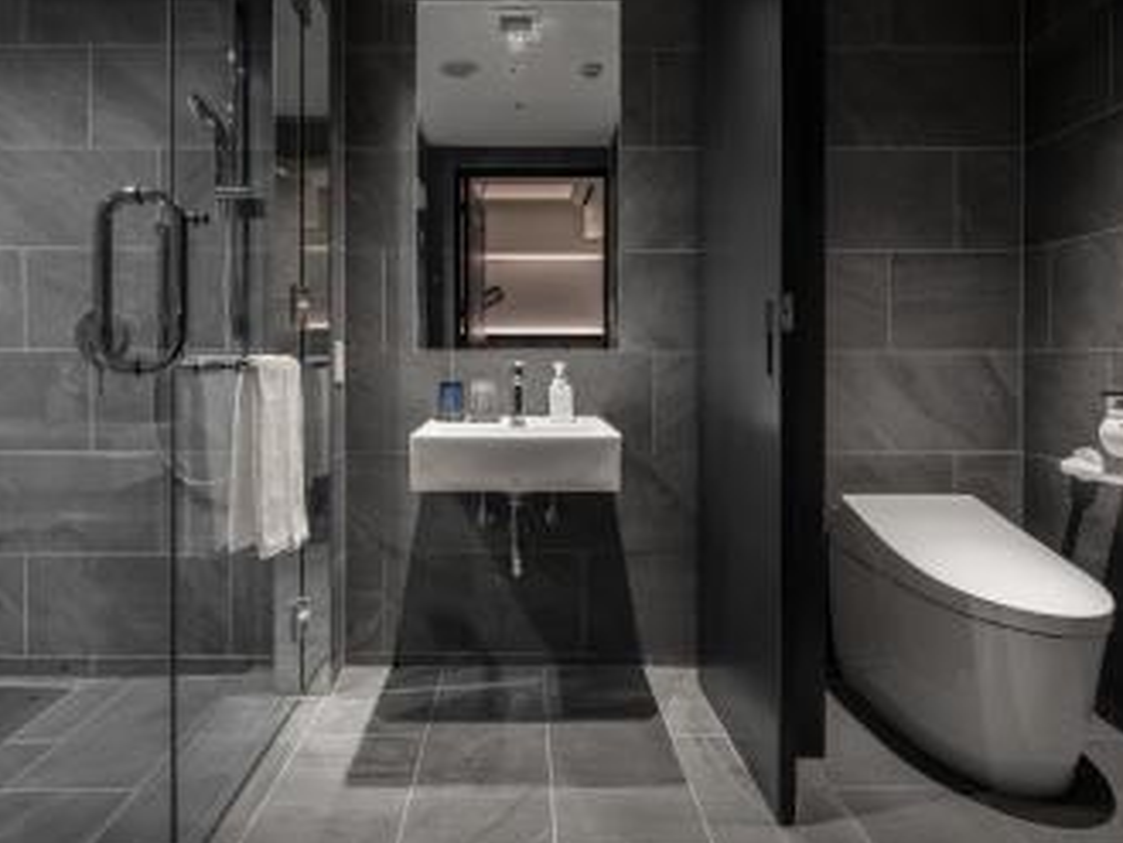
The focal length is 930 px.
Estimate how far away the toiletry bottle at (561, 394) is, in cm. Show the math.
Edge pixels: (561, 360), (561, 421)
Real span ≈ 19.8 cm
Apparent span = 421 − 360 = 61 px
Distance = focal length × real span / apparent span = 930 × 19.8 / 61 = 301.9 cm
